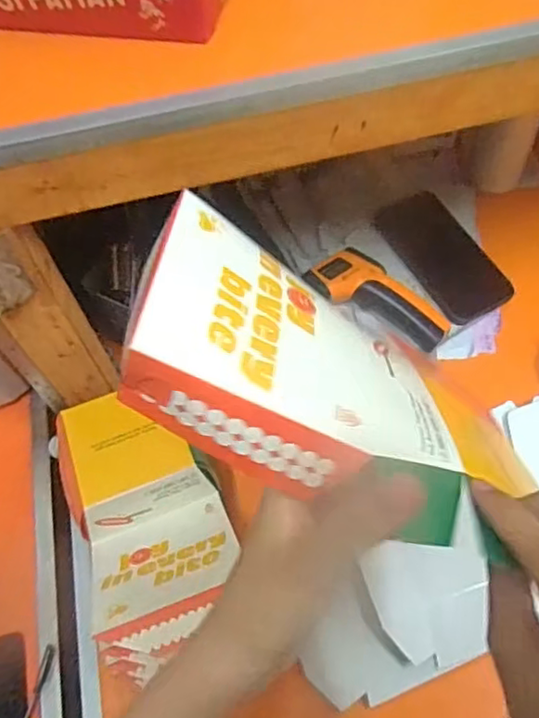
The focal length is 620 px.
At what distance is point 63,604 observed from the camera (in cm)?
56.9

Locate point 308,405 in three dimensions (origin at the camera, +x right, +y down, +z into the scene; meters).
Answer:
(0.016, 0.018, 0.253)

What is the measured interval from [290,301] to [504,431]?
15.81 inches

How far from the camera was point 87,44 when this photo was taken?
1.473 feet

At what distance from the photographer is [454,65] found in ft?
1.230

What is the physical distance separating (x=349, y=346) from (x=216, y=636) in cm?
13.9

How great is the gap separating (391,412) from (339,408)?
30 millimetres

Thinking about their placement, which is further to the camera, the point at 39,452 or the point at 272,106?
the point at 39,452

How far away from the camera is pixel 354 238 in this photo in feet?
2.294

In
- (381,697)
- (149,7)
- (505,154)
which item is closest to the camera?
(149,7)

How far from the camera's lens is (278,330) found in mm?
270

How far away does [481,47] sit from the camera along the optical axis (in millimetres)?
369

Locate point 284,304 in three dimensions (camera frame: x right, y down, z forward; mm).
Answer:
(7, -25, 282)

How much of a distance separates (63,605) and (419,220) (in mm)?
534

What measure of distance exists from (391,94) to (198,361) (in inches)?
9.73

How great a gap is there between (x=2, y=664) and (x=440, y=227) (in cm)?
62.0

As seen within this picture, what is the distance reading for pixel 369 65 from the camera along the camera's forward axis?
1.233 feet

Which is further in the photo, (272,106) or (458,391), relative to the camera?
(458,391)

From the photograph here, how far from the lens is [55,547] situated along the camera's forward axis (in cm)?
58.2

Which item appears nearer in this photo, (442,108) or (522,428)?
(442,108)

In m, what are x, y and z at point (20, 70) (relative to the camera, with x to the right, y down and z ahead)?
(-0.174, -0.202, 0.421)

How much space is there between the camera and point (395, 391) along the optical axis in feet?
0.963

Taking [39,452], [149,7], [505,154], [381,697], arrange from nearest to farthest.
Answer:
1. [149,7]
2. [381,697]
3. [39,452]
4. [505,154]
